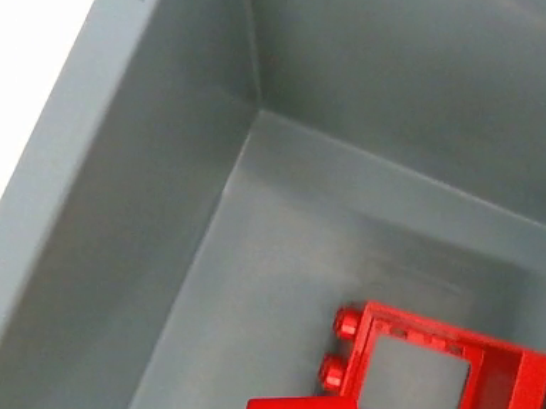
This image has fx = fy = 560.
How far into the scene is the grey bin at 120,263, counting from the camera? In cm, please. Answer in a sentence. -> From the viewpoint of this photo, the grey bin at 120,263 is 12.4 cm away.
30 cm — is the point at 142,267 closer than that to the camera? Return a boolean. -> True
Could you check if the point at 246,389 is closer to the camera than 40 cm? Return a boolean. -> True
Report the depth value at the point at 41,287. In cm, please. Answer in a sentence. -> Measured from the camera, the point at 41,287 is 9.1 cm away.
